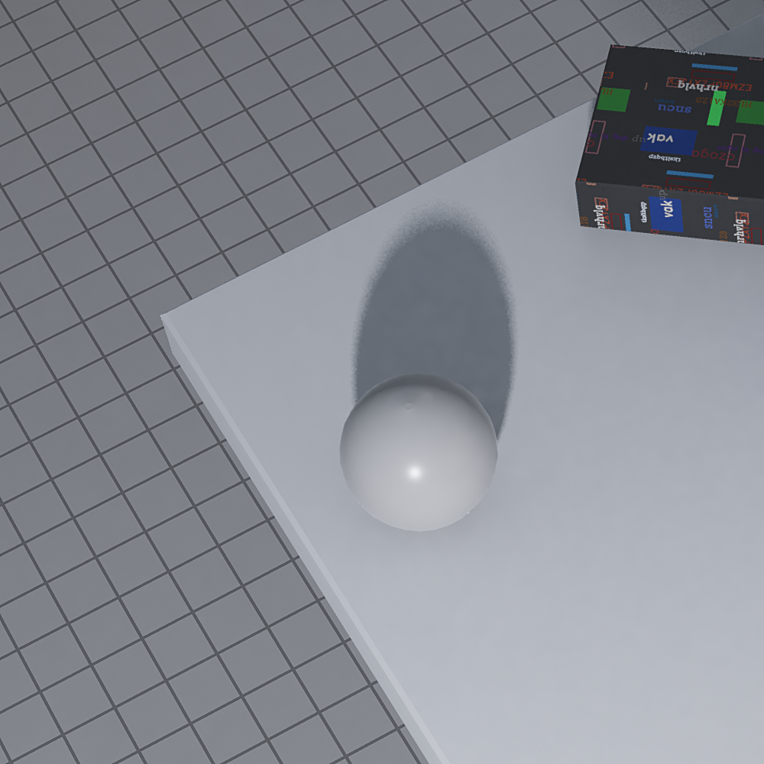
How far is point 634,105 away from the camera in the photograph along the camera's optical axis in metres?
1.113

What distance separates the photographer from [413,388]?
1.015 metres

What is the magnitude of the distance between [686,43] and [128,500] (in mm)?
560

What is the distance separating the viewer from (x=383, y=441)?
100.7 cm

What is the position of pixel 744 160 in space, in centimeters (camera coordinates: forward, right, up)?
(109.0, 13.7, 8.4)

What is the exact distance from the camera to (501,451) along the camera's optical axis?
1.062 metres

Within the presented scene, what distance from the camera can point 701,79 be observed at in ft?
3.662

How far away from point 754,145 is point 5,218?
116.3 cm

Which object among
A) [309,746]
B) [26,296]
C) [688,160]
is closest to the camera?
[688,160]

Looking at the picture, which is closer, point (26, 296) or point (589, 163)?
point (589, 163)

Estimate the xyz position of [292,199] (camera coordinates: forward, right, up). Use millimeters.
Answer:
(2148, -67, 137)

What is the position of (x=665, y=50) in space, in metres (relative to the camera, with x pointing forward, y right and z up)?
(1.127, 0.111, 0.130)

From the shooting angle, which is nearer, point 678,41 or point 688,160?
point 688,160

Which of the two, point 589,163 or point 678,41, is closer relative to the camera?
point 589,163

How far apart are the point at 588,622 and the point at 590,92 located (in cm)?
119.7

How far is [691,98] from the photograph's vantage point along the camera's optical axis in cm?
111.1

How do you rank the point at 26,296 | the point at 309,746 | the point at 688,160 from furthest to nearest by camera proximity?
the point at 26,296, the point at 309,746, the point at 688,160

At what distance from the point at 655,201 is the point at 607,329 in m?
0.053

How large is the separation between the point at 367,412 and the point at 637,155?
0.164 metres

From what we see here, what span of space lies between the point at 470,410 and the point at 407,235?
0.432ft

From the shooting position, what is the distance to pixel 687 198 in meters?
1.087

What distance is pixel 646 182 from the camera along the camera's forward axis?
3.577 ft

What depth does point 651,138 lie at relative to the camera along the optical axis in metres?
1.102
